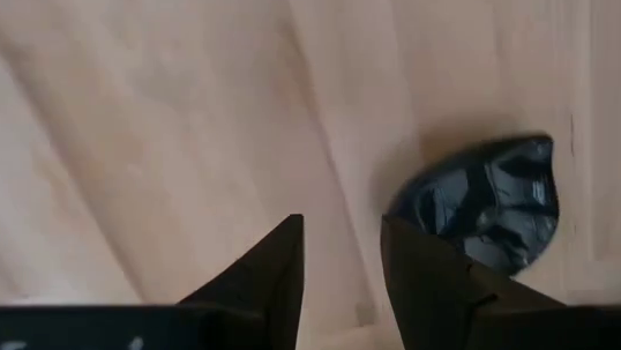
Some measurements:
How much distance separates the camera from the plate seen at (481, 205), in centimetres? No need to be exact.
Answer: 19 cm.
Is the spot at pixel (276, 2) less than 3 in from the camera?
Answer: No.
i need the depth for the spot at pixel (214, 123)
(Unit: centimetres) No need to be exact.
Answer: 19 cm.
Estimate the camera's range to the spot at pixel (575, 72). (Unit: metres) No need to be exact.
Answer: 0.19 m.
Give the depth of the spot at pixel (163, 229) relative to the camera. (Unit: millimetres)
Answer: 210 mm.
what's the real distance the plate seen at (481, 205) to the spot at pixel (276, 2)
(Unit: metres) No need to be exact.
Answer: 0.14 m.
